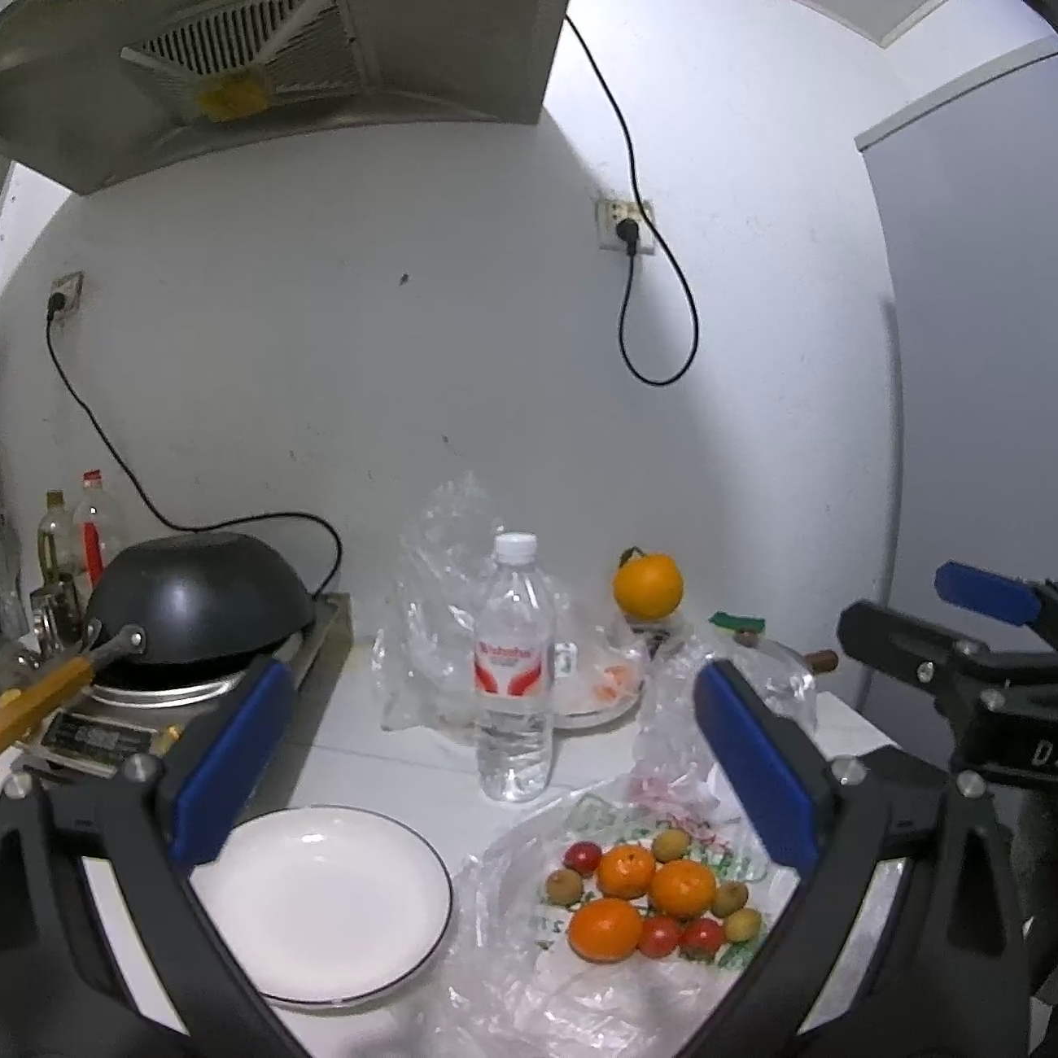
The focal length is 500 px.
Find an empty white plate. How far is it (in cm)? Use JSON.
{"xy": [323, 900], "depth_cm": 25.2}
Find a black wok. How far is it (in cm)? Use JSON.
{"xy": [197, 599], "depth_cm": 44.2}
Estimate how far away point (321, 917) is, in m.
0.237
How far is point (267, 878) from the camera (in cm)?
26.1
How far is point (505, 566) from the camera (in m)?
0.372
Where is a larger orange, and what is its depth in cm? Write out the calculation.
Location: (649, 585)
Edges: (647, 553), (647, 622)
Size in the image = 622 - 553 = 69 px
Real size ≈ 9.1 cm
Depth = focal length × real size / size in the image = 500 × 9.1 / 69 = 65.9 cm
